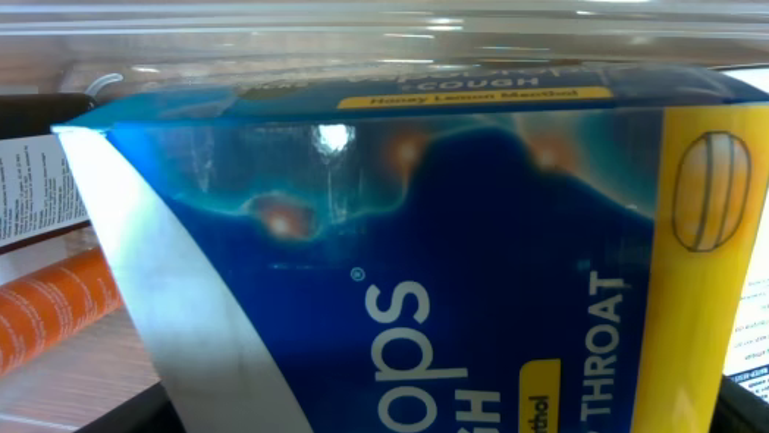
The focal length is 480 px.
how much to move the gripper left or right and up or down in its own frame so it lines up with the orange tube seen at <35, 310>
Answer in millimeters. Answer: 158 left, 46 down
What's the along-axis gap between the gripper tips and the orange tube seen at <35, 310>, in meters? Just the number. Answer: 0.073
